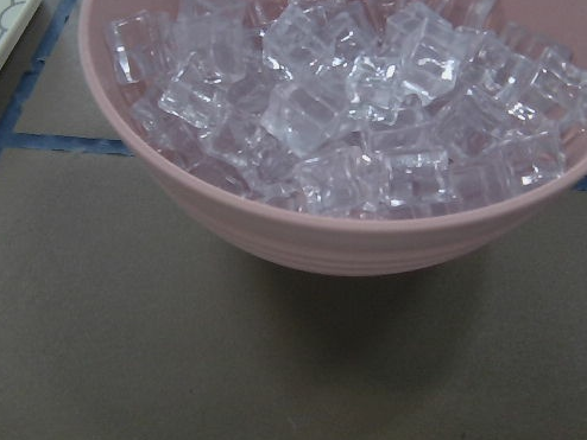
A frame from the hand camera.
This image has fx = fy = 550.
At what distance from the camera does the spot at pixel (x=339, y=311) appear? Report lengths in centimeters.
Close to 24 centimeters.

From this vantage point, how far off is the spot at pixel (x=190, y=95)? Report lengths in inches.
The camera is 8 inches from the spot at pixel (x=190, y=95).

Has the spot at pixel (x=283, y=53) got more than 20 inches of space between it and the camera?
No.

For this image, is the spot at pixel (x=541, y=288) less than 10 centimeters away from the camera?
No.

